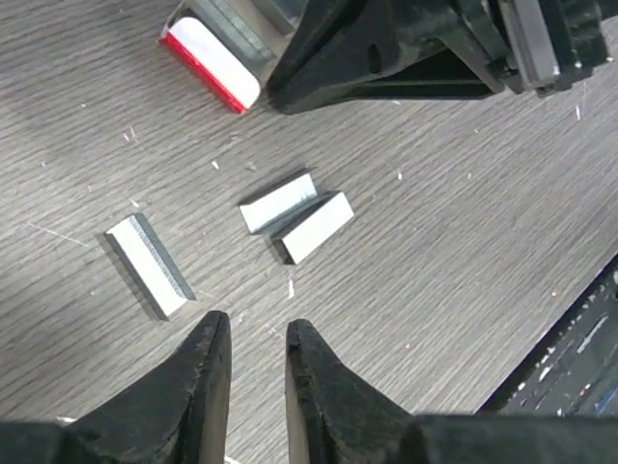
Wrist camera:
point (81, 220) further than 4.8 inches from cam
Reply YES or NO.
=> YES
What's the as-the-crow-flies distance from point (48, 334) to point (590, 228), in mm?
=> Somewhere around 323 millimetres.
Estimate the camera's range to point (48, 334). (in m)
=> Point (48, 334) sits about 0.176 metres away.
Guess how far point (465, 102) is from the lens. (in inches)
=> Close to 11.9 inches.
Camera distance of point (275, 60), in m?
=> About 0.229 metres.
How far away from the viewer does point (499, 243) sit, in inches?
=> Looks like 12.5 inches.
